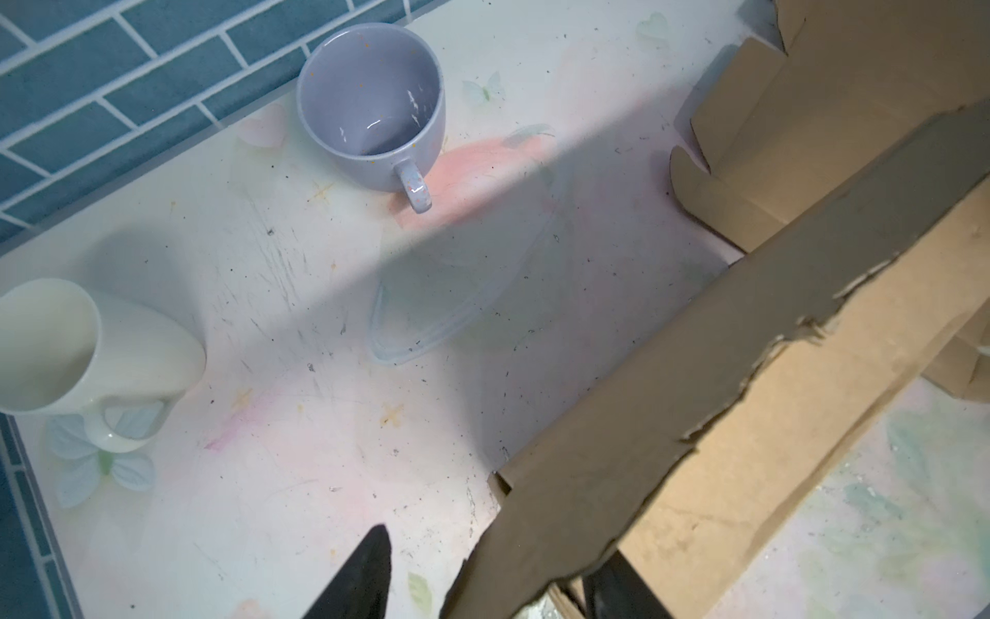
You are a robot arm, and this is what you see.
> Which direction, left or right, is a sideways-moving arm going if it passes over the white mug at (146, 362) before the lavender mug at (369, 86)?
Right
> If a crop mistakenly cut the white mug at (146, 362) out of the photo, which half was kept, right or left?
Right
